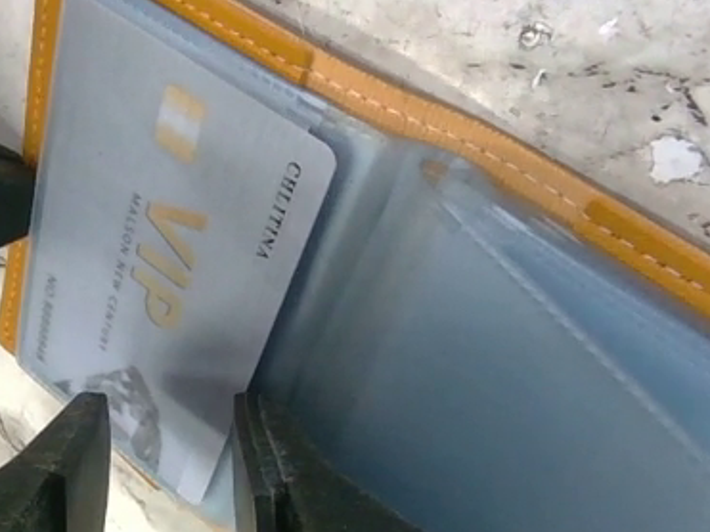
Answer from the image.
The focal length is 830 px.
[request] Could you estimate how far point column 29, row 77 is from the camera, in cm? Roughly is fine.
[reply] about 15 cm
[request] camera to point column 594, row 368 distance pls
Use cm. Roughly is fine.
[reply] about 11 cm
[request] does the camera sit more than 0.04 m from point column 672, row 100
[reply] yes
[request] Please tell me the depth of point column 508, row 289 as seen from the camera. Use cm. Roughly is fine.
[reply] about 12 cm
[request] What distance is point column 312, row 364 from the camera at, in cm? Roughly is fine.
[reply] about 14 cm
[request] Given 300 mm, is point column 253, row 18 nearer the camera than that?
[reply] yes
